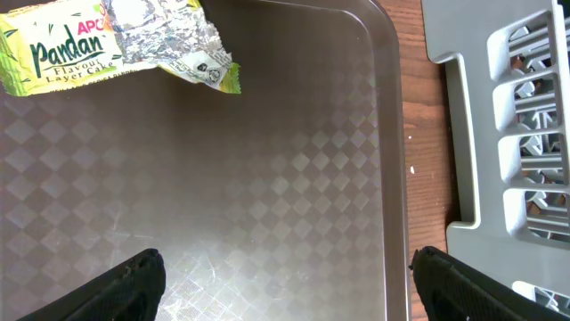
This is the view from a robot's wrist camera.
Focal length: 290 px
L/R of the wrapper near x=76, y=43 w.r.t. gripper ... left
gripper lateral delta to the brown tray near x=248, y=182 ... left 2.9 centimetres
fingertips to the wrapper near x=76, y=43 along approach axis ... 12.7 centimetres
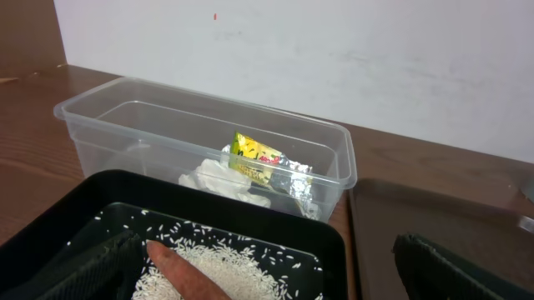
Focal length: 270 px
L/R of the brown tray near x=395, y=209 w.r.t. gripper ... right
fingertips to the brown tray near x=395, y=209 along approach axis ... 23.5 centimetres
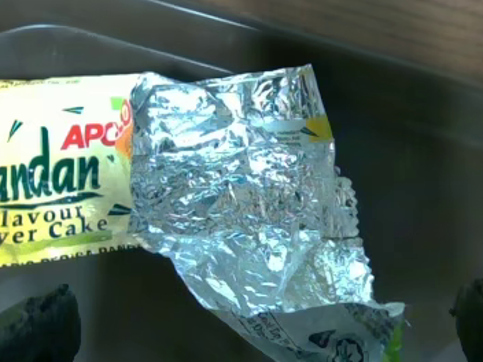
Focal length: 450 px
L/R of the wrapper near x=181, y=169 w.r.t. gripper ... left
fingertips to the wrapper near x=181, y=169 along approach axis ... 5.0 centimetres
